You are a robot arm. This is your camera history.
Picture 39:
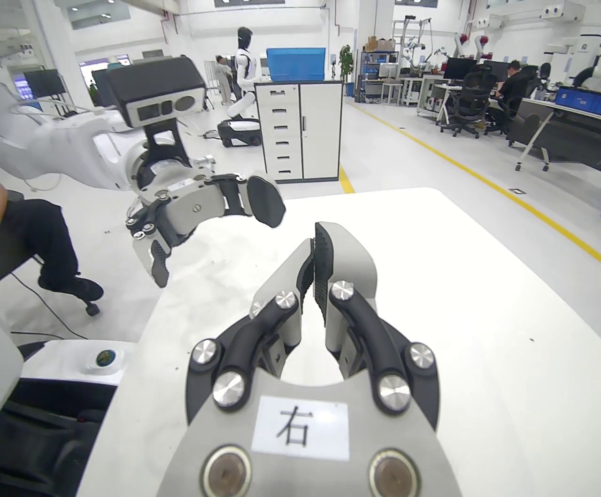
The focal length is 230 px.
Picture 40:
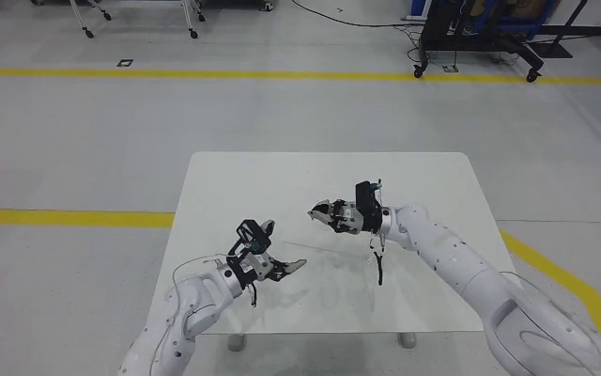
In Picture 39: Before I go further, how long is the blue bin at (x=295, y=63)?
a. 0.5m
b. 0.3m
a.
